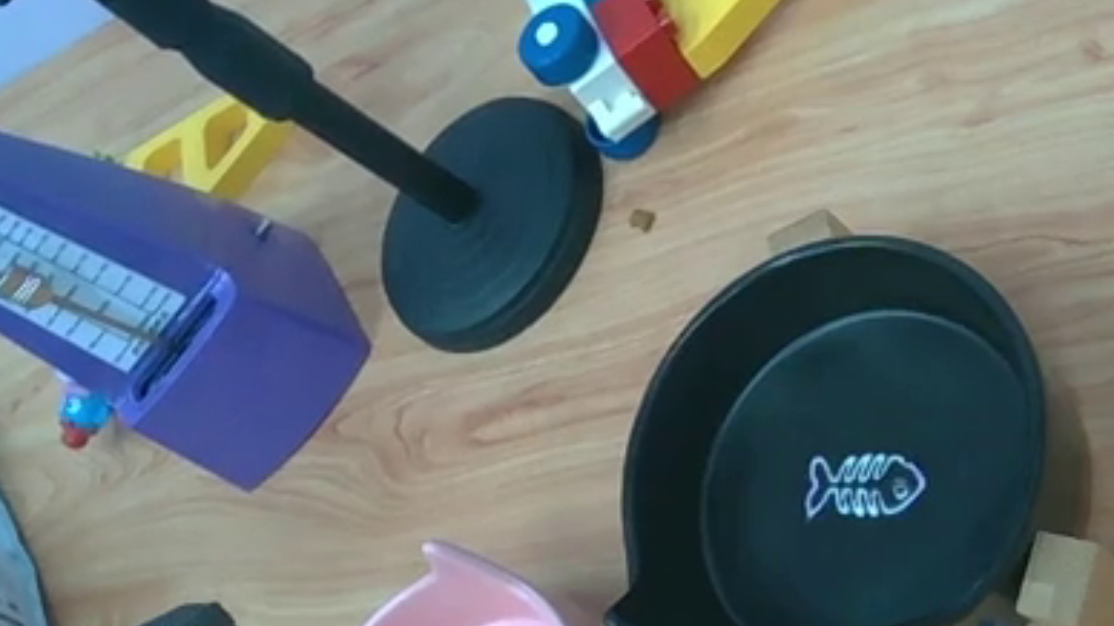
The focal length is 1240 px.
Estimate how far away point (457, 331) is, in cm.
49.1
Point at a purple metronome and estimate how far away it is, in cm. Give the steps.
Pixel: (162, 294)
Edges: (29, 352), (137, 172)
Apparent span = √((137 - 29)² + (352 - 172)²) = 210 px
Actual span ≈ 8.5 cm
Distance = focal length × actual span / apparent span = 1240 × 8.5 / 210 = 50.2 cm
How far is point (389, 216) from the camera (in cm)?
53.5
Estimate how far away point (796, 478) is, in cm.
36.5
